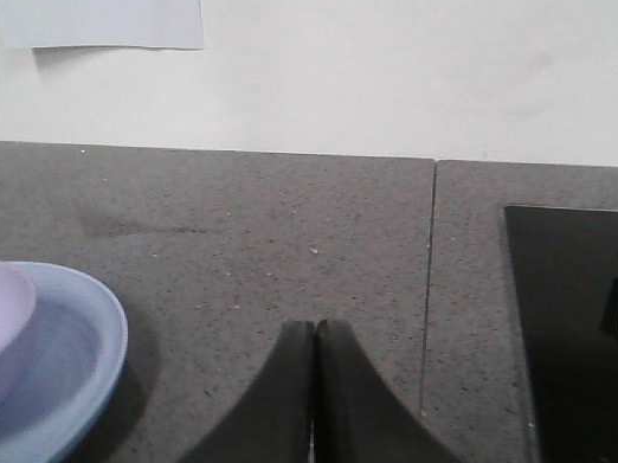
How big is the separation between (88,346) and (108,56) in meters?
0.38

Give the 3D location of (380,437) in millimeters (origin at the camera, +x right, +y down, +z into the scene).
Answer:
(9, 26, 76)

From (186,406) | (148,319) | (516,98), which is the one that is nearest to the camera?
(186,406)

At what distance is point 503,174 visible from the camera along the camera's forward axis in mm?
565

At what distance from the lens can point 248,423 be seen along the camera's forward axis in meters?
0.08

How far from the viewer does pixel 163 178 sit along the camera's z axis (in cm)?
59.6

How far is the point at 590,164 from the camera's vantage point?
571 mm

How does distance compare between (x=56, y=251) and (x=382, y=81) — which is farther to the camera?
(x=382, y=81)

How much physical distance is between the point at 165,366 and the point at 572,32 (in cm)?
43.9

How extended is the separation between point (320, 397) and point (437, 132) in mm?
525

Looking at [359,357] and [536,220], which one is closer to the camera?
[359,357]

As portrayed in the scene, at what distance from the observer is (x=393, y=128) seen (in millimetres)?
597

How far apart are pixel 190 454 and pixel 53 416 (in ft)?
0.94

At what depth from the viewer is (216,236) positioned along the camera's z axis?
1.621 feet

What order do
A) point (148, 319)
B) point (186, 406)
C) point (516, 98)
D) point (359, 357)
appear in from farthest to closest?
point (516, 98) → point (148, 319) → point (186, 406) → point (359, 357)

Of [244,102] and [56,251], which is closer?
[56,251]

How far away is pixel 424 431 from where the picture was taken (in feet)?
0.26

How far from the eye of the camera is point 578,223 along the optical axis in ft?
1.57

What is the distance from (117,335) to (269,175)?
272 mm

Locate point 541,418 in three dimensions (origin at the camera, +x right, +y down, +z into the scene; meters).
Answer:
(0.124, 0.099, 0.315)

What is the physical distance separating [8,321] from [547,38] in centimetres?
48.7

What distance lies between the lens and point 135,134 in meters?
0.67

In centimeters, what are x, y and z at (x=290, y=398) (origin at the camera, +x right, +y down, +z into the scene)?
(-0.3, 2.4, 8.6)
